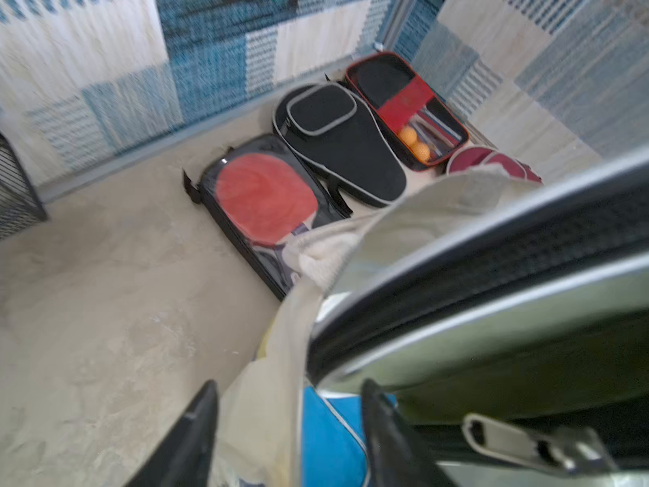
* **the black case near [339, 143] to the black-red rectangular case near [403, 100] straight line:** 7.9 in
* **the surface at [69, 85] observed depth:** 12.0 in
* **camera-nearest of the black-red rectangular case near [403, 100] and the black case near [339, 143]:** the black case
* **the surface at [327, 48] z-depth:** 24.0 in
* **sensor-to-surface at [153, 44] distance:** 13.7 in
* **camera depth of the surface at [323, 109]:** 19.8 in
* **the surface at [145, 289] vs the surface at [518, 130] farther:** the surface at [518, 130]
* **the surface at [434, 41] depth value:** 26.6 in
